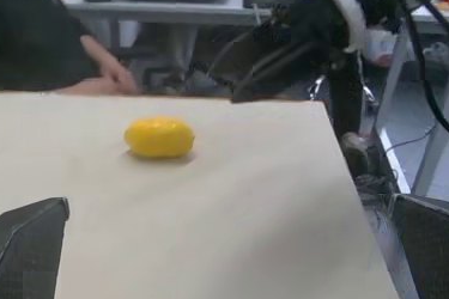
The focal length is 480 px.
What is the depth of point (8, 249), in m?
0.07
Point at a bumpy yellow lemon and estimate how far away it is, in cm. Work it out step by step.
Location: (158, 136)
Endpoints: (125, 136), (194, 136)
Apparent size = 194 - 125 = 69 px
True size ~ 8.0 cm
Depth = focal length * true size / apparent size = 480 * 8.0 / 69 = 55.7 cm
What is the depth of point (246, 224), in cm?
43.7
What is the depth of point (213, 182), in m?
0.50
